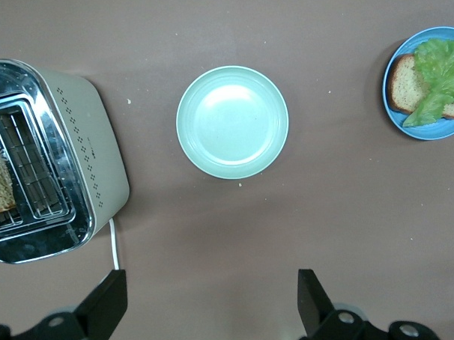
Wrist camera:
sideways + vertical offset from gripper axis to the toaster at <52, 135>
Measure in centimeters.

20.6cm to the left / 8.2cm up.

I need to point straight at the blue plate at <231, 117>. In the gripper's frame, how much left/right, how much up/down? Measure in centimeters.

1.0cm to the right / 11.7cm up.

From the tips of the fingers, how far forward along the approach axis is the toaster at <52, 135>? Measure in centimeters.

19.1cm.

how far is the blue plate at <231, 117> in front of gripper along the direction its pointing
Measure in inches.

14.8in.

